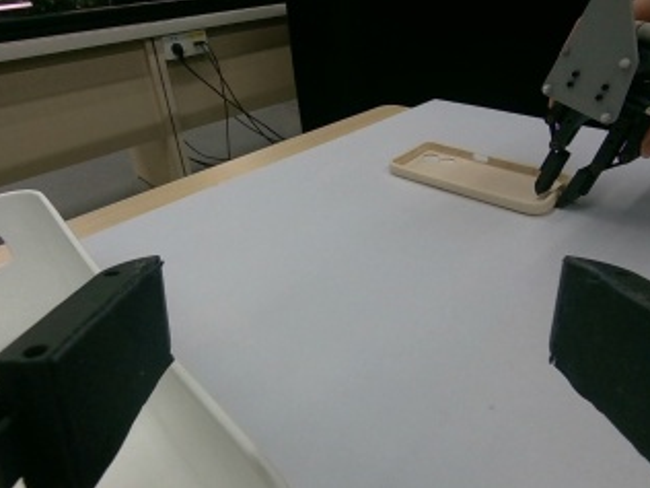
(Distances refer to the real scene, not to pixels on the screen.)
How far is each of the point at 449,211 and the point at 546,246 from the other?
0.090 meters

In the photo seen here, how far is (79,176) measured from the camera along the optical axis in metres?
2.295

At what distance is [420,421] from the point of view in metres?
0.228

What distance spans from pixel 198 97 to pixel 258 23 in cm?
38.4

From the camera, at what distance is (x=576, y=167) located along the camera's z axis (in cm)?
45.8

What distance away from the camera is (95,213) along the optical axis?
50.4 cm

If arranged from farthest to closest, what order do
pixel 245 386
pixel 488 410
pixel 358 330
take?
pixel 358 330, pixel 245 386, pixel 488 410

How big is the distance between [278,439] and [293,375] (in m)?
0.042

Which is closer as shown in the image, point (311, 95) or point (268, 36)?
point (311, 95)

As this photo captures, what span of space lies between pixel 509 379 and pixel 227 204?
0.310 metres

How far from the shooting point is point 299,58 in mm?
1450

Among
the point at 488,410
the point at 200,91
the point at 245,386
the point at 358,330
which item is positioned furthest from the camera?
the point at 200,91

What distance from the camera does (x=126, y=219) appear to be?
48.3cm

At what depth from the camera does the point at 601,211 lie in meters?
0.392

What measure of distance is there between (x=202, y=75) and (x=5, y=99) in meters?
0.646

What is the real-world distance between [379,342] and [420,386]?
4.0cm

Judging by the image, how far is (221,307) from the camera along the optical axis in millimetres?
315

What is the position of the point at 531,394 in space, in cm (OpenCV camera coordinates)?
(11.1, 8.1, 23.8)

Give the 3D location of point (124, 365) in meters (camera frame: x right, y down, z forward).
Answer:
(-0.034, 0.021, 0.076)

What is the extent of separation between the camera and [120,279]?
0.265 ft

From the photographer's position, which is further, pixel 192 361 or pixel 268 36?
pixel 268 36

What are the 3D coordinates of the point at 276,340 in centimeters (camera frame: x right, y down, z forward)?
(-3.1, 6.2, 28.4)
